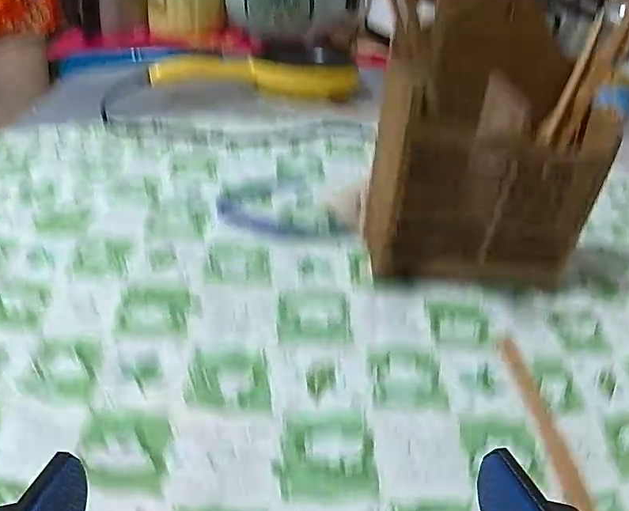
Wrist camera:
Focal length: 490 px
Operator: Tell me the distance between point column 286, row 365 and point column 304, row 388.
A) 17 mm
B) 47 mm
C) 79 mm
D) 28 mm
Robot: A) 17 mm
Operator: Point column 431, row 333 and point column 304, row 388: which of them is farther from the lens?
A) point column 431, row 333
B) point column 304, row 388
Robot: A) point column 431, row 333
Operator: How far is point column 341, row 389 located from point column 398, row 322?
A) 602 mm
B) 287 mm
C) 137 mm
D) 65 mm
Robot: D) 65 mm
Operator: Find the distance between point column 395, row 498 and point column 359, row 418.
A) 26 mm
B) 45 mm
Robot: B) 45 mm
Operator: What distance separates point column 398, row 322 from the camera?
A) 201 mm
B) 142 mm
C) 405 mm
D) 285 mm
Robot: D) 285 mm
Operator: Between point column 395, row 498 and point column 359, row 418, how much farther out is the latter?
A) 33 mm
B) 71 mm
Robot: A) 33 mm
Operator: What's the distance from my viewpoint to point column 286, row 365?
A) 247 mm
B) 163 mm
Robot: A) 247 mm
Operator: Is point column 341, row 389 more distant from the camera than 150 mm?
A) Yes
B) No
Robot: A) Yes
